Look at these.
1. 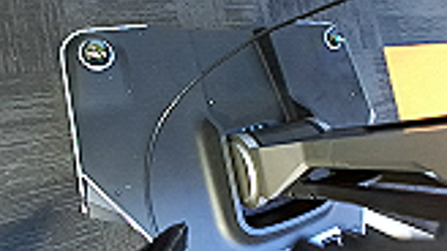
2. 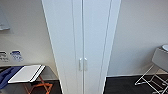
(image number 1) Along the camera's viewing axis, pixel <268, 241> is 42.8 centimetres out.
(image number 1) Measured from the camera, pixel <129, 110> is 40.7 centimetres away.
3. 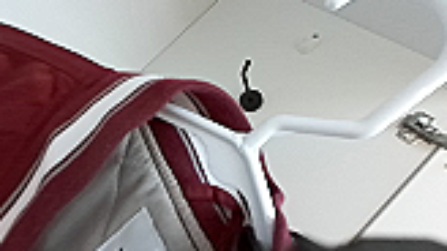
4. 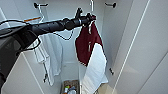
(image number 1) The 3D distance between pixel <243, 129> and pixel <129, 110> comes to 22.2 centimetres.
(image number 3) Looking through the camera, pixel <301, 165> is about 38.3 centimetres away.
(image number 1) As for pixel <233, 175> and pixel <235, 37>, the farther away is pixel <235, 37>.
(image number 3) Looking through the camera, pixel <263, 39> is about 49.7 centimetres away.
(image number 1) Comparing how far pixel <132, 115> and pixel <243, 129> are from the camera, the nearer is pixel <132, 115>.
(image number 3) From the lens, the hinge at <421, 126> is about 36.9 centimetres away.
